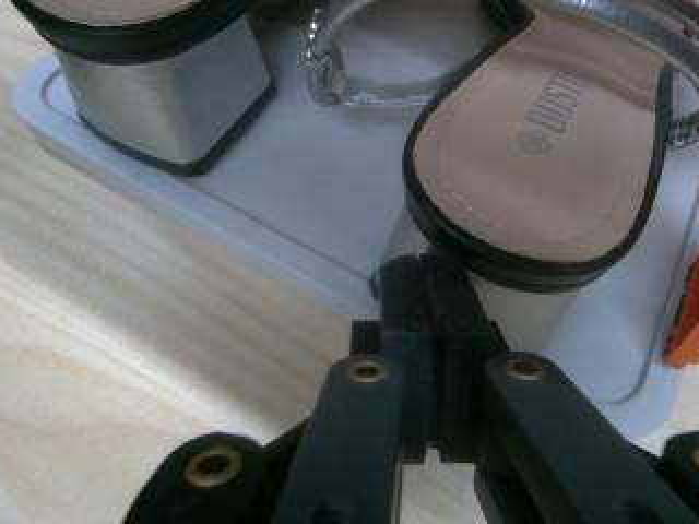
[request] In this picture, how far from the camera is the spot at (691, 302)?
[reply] 129 mm
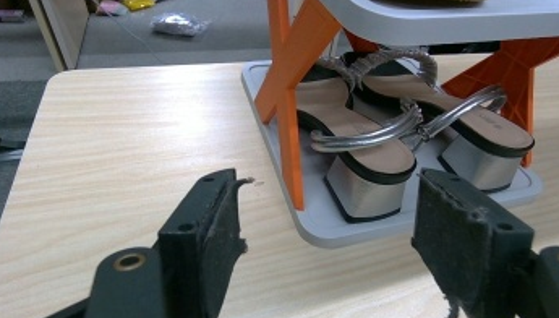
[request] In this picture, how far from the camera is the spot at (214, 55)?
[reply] 1802 mm
